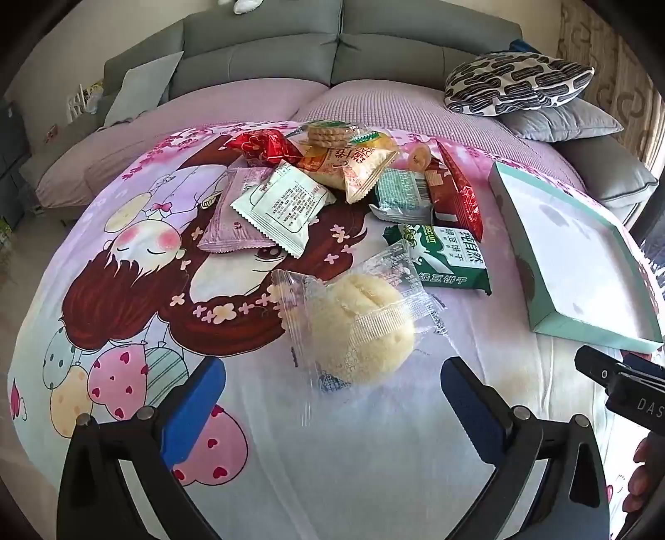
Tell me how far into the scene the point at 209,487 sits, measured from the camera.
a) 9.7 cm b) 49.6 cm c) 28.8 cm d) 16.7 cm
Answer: a
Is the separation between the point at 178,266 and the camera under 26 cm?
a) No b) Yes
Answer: b
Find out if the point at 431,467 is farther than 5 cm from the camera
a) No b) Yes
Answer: b
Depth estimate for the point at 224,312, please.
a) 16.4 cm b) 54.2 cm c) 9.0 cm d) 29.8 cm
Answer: a
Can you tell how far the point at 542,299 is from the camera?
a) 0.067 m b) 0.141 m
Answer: b
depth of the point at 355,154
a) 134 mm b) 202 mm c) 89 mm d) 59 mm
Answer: b
